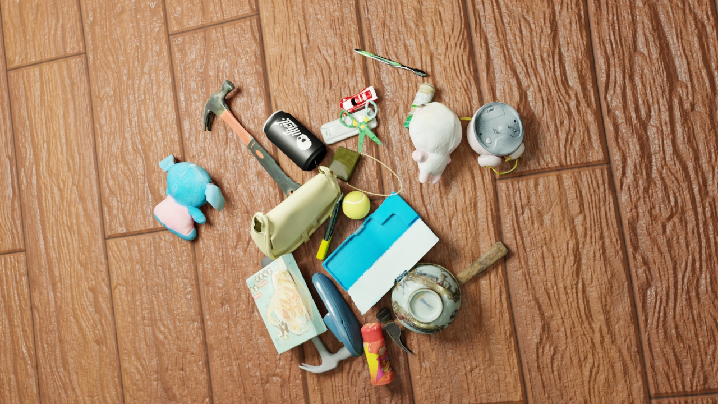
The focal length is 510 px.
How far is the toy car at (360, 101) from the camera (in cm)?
121.5
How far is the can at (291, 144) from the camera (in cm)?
121.5
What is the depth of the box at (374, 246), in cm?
117.6
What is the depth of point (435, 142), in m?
1.083
